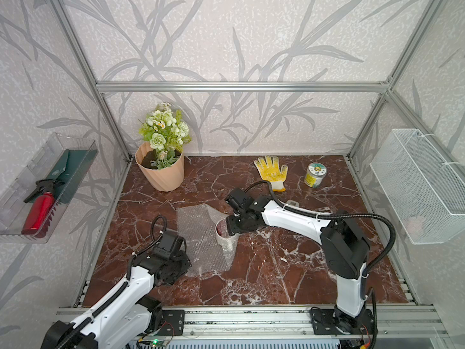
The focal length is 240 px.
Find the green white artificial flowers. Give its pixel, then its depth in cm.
(163, 127), 91.7 cm
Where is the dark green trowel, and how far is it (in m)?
(68, 169), 0.746 m
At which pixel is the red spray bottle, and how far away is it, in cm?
(35, 223), 57.3 cm
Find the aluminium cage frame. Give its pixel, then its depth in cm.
(103, 88), 94.9 cm
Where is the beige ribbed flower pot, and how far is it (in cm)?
(169, 179), 98.3 cm
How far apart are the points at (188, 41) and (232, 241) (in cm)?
73.7
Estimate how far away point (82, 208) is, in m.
0.910
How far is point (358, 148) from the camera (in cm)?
120.0
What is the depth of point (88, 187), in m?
0.950
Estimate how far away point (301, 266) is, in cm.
87.2
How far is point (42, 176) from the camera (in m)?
0.718
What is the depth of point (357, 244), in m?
0.522
